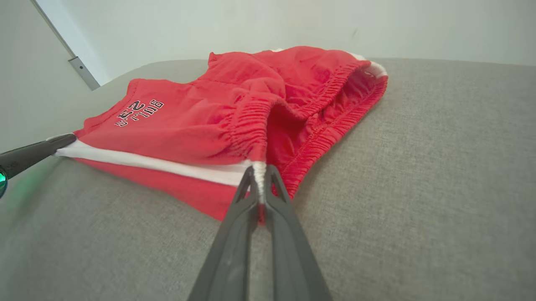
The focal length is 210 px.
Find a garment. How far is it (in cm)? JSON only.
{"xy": [274, 103], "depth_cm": 14.3}
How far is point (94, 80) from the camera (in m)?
0.939
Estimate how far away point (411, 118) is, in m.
0.171
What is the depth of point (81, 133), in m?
0.276
